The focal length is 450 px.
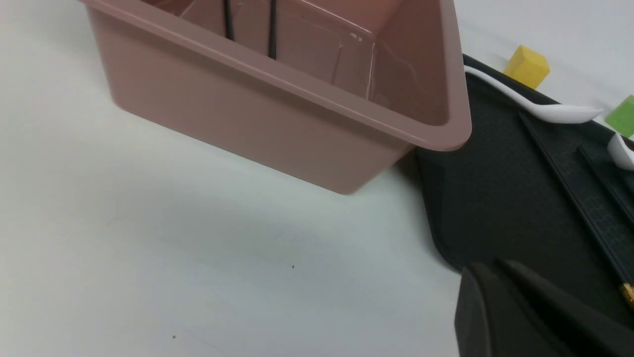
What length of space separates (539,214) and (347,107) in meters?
0.24

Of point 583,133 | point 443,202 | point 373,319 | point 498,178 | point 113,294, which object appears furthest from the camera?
point 583,133

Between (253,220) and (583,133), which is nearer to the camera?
(253,220)

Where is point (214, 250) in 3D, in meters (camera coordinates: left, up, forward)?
(0.055, -0.035, 0.235)

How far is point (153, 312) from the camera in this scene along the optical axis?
0.665 ft

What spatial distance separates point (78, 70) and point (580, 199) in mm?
413

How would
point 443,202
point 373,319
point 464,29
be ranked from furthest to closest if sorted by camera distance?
point 464,29
point 443,202
point 373,319

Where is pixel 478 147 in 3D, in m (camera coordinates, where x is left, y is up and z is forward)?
(-0.142, 0.033, 0.401)

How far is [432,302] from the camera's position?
10.59 inches

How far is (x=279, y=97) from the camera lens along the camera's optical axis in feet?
0.74

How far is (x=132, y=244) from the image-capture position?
0.720 ft

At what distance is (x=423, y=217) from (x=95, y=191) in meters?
0.21

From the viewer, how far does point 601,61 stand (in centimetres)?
63.7

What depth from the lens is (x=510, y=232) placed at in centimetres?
33.7

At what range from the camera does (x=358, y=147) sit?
247mm

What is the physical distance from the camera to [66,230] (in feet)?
0.69

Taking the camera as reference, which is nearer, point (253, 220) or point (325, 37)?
point (253, 220)

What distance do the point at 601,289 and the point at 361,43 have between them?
30.3 centimetres

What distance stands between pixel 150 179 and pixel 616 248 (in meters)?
0.37

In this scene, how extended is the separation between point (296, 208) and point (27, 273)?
141mm

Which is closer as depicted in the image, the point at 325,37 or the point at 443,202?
the point at 443,202

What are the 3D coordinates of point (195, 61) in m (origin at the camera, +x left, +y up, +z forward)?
(0.060, 0.060, 0.218)

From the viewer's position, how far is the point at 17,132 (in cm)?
23.6
